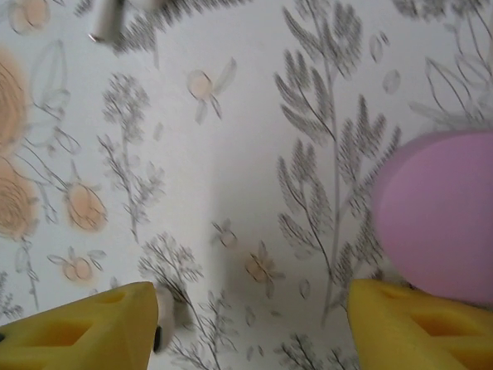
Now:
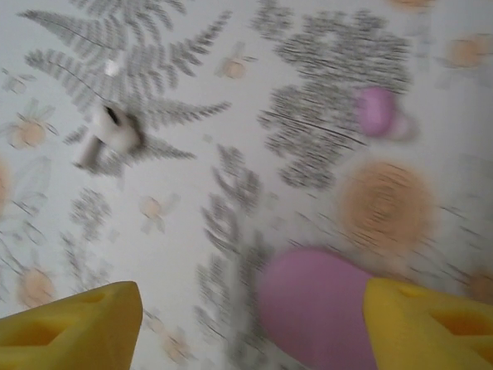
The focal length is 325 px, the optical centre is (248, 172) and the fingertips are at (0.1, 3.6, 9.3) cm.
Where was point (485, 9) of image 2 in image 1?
out of view
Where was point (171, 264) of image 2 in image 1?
[238, 160]
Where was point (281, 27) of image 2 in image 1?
out of view
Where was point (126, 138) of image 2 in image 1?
out of view
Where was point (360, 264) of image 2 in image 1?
out of view
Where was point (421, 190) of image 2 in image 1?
out of view
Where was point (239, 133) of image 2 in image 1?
out of view
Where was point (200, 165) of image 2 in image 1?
[261, 9]
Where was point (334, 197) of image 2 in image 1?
[487, 24]
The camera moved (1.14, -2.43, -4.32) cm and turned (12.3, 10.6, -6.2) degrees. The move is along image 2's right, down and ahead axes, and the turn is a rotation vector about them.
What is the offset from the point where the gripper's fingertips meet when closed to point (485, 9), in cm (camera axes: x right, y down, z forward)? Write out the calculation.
Match in image 1: out of view, so can't triangulate
Estimated depth ~ 14.4 cm
Right of the camera = (x - centre x) * depth / focal length = (485 - 248) * 14.4 / 325 = 10.5 cm
Down from the camera = (y - centre y) * depth / focal length = (9 - 172) * 14.4 / 325 = -7.2 cm
Offset = (right, down, depth) - fingertips = (10.5, -7.2, 14.4) - (0.1, 3.6, 9.3) = (10.4, -10.8, 5.1) cm
Between the fingers? no
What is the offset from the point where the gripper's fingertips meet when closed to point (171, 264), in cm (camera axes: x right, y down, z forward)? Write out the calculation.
Match in image 1: (238, 160)
Lens distortion: small
Without the rotation = (238, 160) rotated by (-12.3, -10.6, 6.2) degrees = (174, 227)
Parallax in y = 227 - 264 = -37 px
Pixels from centre = 227 - 172 = 55 px
Depth = (focal length * move down - pixels from centre * move ahead) / parallax = (325 * (-2.43) - 55 * (-4.32)) / (-37) = (-789.75 - (-237.6)) / (-37) = -552.15 / (-37) = 14.9 cm
Right of the camera = (x - centre x) * depth / focal length = (171 - 248) * 14.9 / 325 = -3.5 cm
Down from the camera = (y - centre y) * depth / focal length = (264 - 172) * 14.9 / 325 = 4.2 cm
Offset = (right, down, depth) - fingertips = (-3.5, 4.2, 14.9) - (0.1, 3.6, 9.3) = (-3.6, 0.6, 5.6) cm
Between the fingers? no
